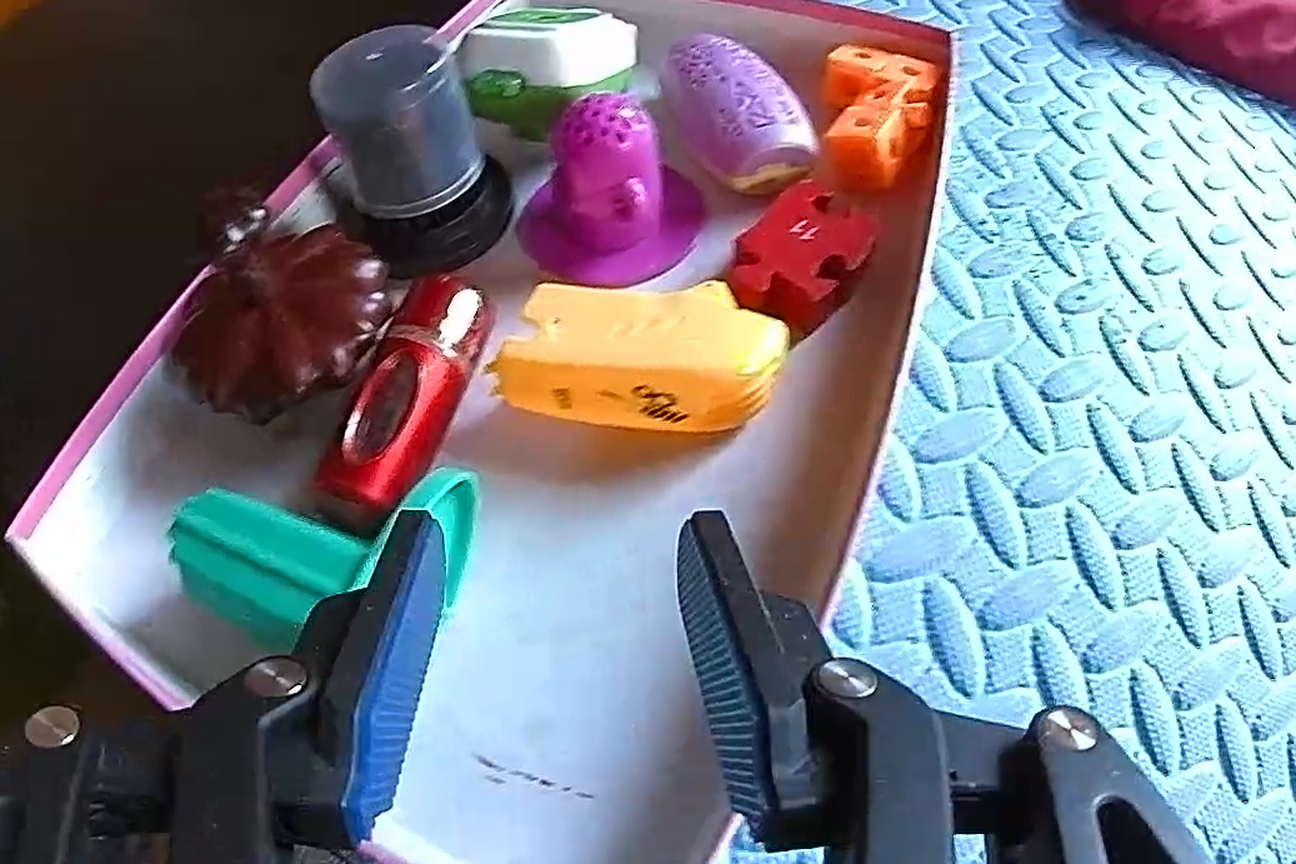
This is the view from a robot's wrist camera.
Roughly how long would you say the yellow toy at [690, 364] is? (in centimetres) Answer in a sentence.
Tip to tip, the yellow toy at [690, 364] measures about 6.9 cm.
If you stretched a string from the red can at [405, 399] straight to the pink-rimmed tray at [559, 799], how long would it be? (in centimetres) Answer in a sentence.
Taking depth into account, the red can at [405, 399] and the pink-rimmed tray at [559, 799] are 10.0 cm apart.
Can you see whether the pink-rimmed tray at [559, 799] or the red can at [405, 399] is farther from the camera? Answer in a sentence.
Comparing the pink-rimmed tray at [559, 799] with the red can at [405, 399], the object at greater depth is the red can.
